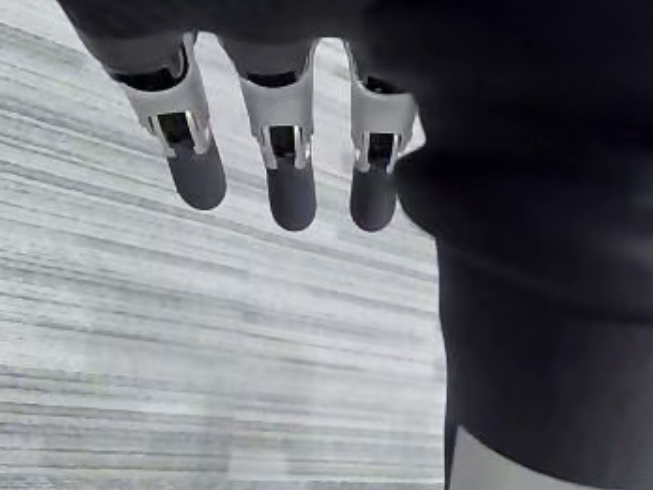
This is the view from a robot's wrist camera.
- depth to point column 162, row 320 (mm): 605
- more distant of point column 29, row 483 / point column 552, row 361: point column 29, row 483
- point column 627, row 353 z-depth (mm): 59
